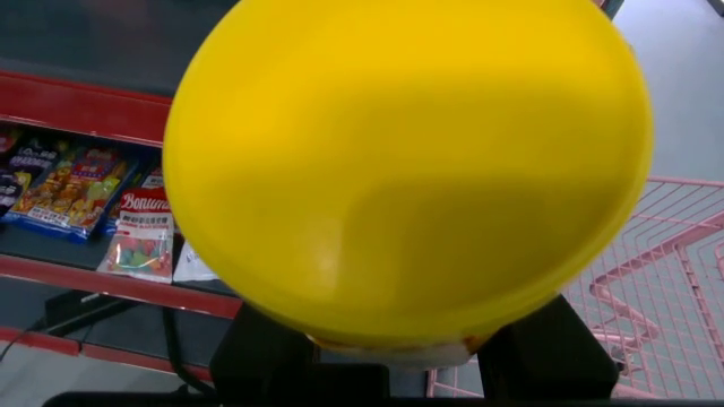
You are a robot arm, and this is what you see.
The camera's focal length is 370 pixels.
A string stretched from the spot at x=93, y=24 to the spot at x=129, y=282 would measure 18 in.
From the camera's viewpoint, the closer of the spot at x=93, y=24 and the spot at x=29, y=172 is the spot at x=93, y=24.
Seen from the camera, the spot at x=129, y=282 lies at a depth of 25 in.
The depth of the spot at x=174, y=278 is 25 in.
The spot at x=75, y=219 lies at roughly 26 in from the camera.
